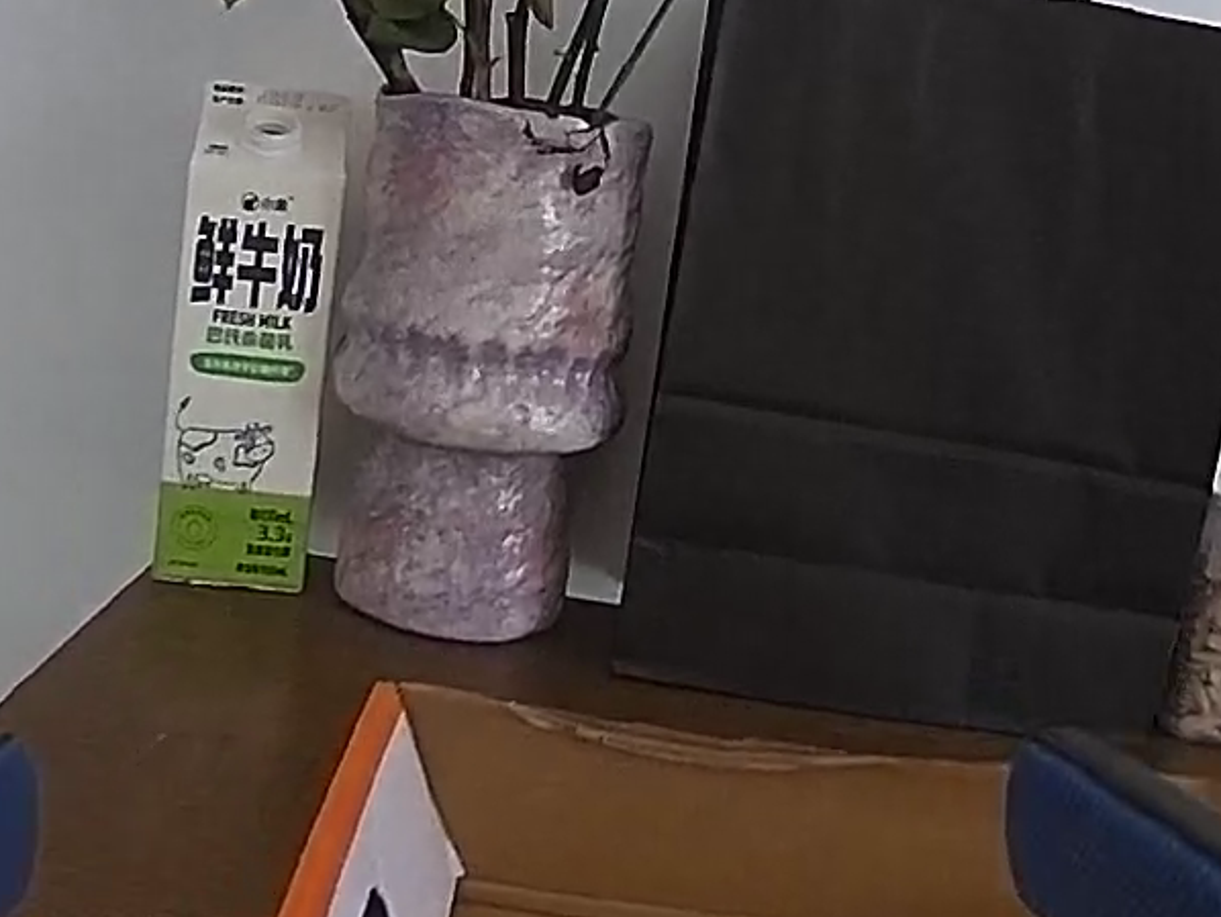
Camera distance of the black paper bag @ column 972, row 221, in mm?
639 mm.
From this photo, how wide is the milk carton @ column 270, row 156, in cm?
6.8 cm.
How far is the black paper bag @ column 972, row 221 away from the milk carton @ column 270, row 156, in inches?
12.3 in.
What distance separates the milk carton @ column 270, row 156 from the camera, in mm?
682 mm.
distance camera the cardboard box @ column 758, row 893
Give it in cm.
45.8 cm.
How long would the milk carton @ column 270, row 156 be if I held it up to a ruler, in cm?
23.2 cm.
